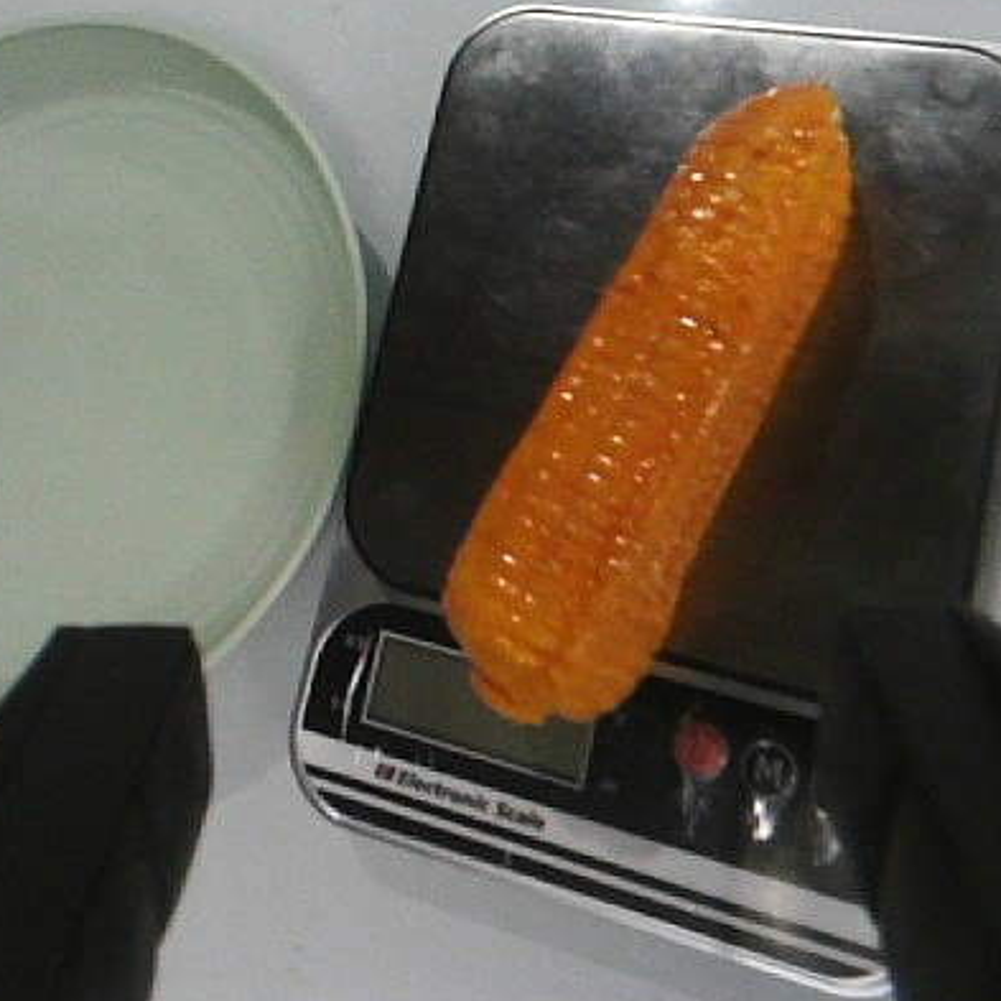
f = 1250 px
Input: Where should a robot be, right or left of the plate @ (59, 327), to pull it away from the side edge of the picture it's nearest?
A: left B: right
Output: B: right
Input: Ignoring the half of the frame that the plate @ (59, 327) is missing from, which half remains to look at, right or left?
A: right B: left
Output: B: left
